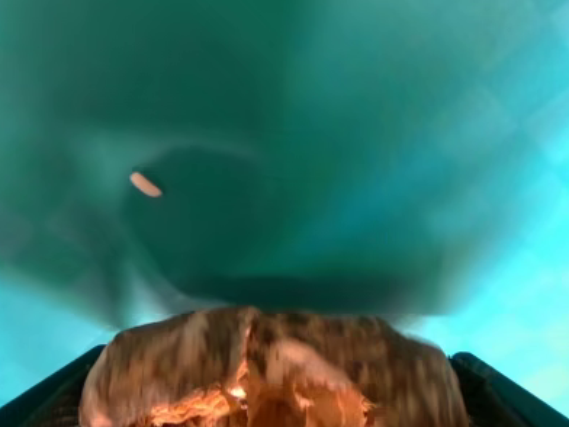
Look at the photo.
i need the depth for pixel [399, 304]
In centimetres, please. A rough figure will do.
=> I'd estimate 11 cm.
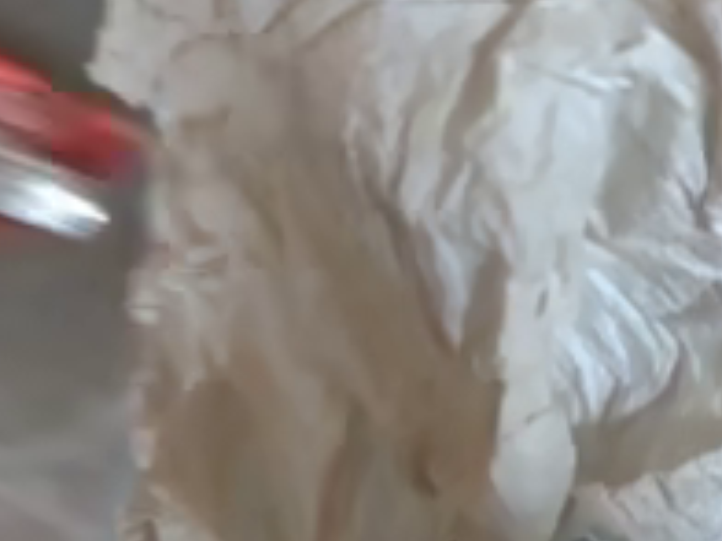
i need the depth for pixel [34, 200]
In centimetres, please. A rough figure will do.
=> I'd estimate 28 cm.
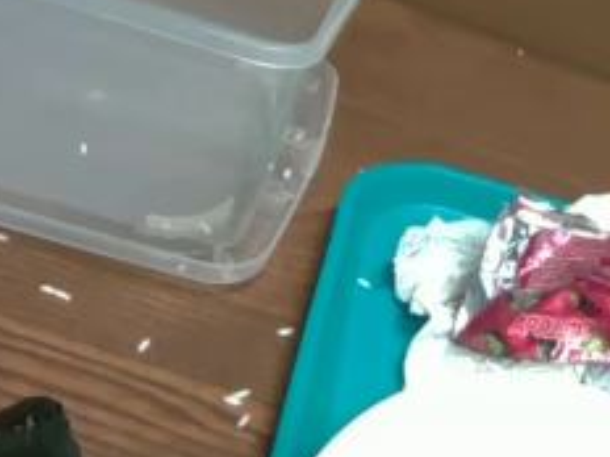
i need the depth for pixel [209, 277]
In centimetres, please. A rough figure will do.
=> I'd estimate 34 cm.
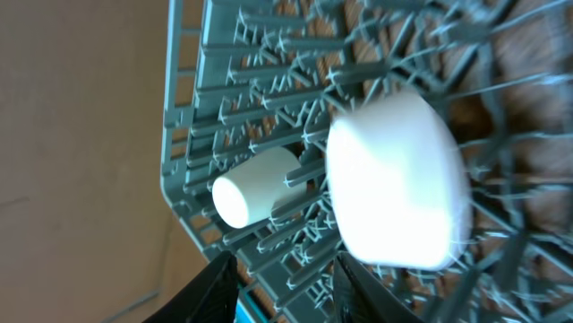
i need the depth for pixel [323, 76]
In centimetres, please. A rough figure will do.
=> I'd estimate 31 cm.
